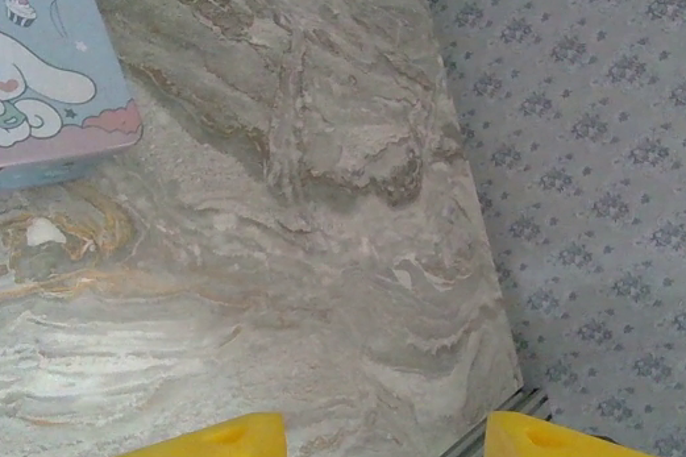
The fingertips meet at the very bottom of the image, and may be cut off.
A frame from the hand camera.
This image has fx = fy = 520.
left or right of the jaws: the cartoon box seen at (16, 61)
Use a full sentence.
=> In the photo, the cartoon box seen at (16, 61) is found to the left of the gripper.
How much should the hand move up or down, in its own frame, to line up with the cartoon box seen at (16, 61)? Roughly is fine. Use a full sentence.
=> The up/down move of the end effector in its own frame that lines it up with the cartoon box seen at (16, 61) is 2 inches up.
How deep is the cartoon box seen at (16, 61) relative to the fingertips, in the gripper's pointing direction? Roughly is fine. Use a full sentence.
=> The approach depth from the fingertips to the cartoon box seen at (16, 61) is about 8 inches.
